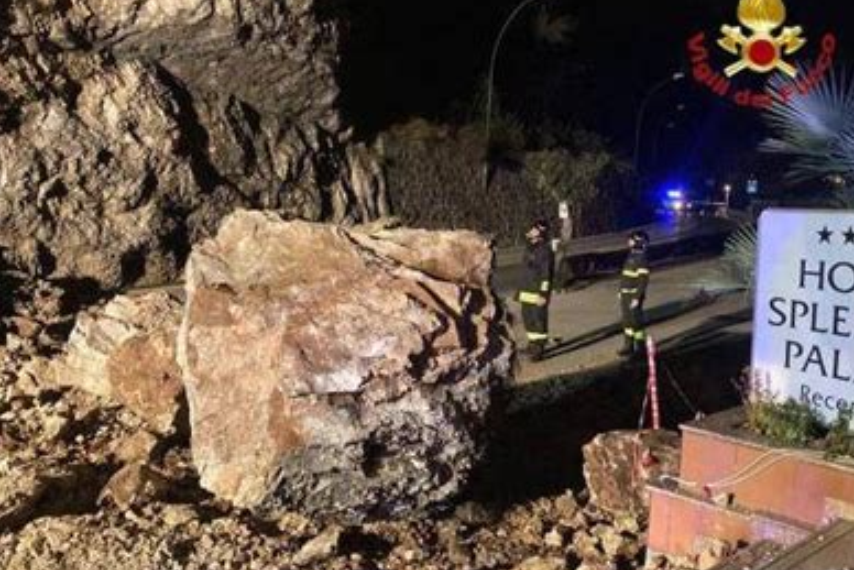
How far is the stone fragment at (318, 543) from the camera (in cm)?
652.7
